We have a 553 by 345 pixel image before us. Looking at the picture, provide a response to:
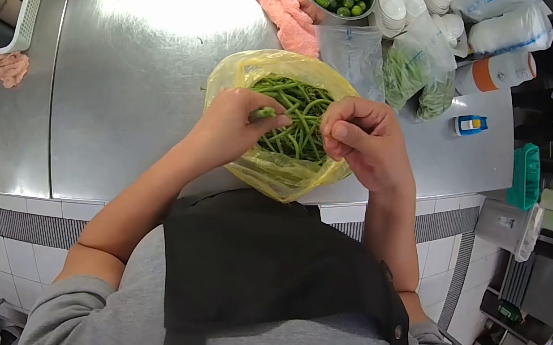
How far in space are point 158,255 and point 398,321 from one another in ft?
0.767

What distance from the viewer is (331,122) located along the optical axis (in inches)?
10.26

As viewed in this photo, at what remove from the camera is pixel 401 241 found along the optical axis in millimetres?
339

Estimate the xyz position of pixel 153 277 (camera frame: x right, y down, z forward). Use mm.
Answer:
(-101, 91, 206)

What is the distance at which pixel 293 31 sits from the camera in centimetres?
50.5

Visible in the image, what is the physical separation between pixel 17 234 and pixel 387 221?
212.8cm

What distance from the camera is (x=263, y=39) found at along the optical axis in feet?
1.758

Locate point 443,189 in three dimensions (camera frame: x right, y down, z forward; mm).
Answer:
(523, 58, 744)

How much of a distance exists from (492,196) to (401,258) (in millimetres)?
2276

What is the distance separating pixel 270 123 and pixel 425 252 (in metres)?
1.963

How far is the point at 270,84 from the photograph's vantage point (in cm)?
43.5

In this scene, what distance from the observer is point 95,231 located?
0.287 m

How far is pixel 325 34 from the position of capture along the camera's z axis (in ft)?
1.687

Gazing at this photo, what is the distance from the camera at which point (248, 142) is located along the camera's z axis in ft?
0.988

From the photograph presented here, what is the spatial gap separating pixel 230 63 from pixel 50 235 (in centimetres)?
179.1

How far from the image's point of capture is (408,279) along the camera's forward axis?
0.362 meters

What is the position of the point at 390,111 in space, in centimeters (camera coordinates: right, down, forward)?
(12.4, -6.3, 27.4)

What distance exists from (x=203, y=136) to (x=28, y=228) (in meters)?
1.944
